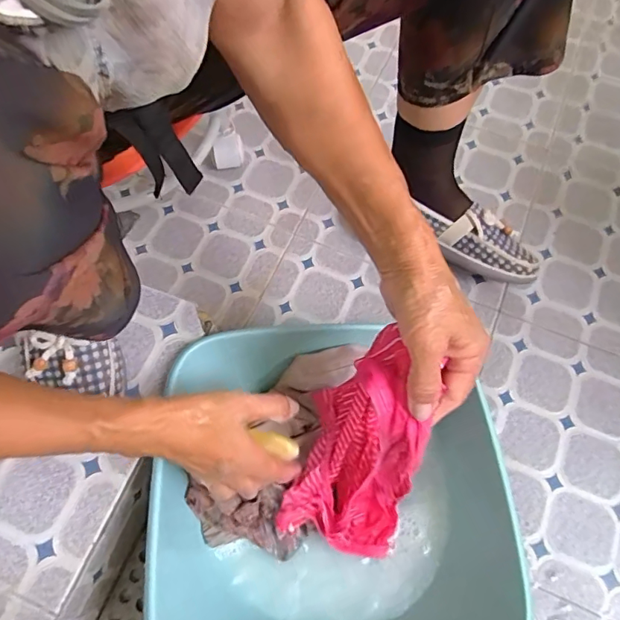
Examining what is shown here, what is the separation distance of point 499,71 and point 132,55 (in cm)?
35.1

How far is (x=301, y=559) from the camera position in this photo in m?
0.505

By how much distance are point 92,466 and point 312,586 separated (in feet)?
0.825

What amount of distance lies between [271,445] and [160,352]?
0.510 feet

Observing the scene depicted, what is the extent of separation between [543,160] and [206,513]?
2.257ft

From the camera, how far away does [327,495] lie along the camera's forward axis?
1.567 ft

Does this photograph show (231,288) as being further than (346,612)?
Yes

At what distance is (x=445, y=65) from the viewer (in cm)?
43.8

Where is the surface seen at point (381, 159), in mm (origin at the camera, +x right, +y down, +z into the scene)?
(52, -109, 346)

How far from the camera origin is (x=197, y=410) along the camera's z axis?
14.59 inches

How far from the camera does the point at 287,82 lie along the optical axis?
0.345 m

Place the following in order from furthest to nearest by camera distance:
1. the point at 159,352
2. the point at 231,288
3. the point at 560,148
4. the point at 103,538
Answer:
the point at 560,148, the point at 231,288, the point at 159,352, the point at 103,538

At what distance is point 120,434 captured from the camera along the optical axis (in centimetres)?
34.3

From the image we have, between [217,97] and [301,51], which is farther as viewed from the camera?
[217,97]

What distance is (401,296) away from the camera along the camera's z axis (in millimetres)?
351

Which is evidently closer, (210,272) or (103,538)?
(103,538)

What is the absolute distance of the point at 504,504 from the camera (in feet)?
1.448

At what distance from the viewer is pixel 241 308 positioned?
25.35 inches

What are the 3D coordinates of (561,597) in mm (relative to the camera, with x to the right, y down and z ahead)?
(268, 306, 512)

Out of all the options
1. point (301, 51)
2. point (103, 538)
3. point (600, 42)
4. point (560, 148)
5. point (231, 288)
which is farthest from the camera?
point (600, 42)

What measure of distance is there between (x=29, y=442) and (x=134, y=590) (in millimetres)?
267

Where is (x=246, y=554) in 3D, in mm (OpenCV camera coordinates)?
(-66, 255, 501)
